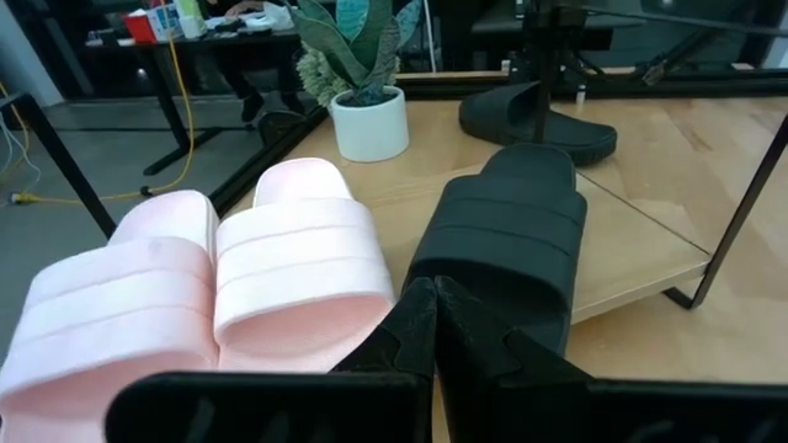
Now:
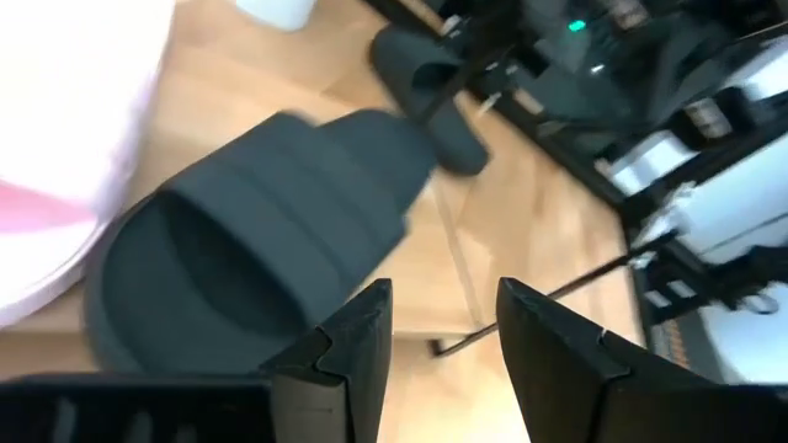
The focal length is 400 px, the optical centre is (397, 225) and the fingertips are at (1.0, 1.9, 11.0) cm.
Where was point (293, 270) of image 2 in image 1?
[526, 261]
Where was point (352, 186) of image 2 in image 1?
[526, 193]
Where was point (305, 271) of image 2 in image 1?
[534, 258]
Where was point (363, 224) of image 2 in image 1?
[554, 212]
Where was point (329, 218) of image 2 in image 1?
[526, 220]
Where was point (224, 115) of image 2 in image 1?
[405, 220]
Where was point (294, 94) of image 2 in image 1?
[437, 180]
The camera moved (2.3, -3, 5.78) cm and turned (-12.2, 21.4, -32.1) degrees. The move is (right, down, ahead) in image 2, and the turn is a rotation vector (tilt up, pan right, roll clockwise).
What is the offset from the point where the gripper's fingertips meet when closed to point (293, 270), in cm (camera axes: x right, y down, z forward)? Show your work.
Same point in image 1: (526, 261)
Lens distortion: small
Corrected for the turn = (526, 261) rotated by (12.2, -21.4, 32.1) degrees = (365, 199)
Parallax in x = 365 − 293 = 72 px
Pixels from centre = 365 − 397 = -32 px
Depth = (focal length × move right − pixels from centre × move ahead) / parallax = (400 × 2.3 − (-32) × 5.78) / 72 = (920 − (-184.96)) / 72 = 1104.96 / 72 = 15.3 cm
Right of the camera = (x − centre x) × depth / focal length = (293 − 397) × 15.3 / 400 = -4.0 cm
Down from the camera = (y − centre y) × depth / focal length = (270 − 225) × 15.3 / 400 = 1.7 cm
Offset = (right, down, depth) − fingertips = (-4.0, 1.7, 15.3) − (1.0, 1.9, 11.0) = (-5.0, -0.2, 4.3) cm
If I closed now, would that point be between the fingertips? no
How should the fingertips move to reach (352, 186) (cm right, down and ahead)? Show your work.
Same point in image 1: (526, 193)
Lens distortion: small
Corrected for the turn = (526, 193) rotated by (12.2, -21.4, 32.1) degrees = (401, 144)
Parallax in x = 401 − 352 = 49 px
Pixels from centre = 401 − 397 = 4 px
Depth = (focal length × move right − pixels from centre × move ahead) / parallax = (400 × 2.3 − 4 × 5.78) / 49 = (920 − 23.12) / 49 = 896.88 / 49 = 18.3 cm
Right of the camera = (x − centre x) × depth / focal length = (352 − 397) × 18.3 / 400 = -2.1 cm
Down from the camera = (y − centre y) × depth / focal length = (186 − 225) × 18.3 / 400 = -1.8 cm
Offset = (right, down, depth) − fingertips = (-2.1, -1.8, 18.3) − (1.0, 1.9, 11.0) = (-3.1, -3.7, 7.3) cm
If I closed now, would that point be between the fingertips? no
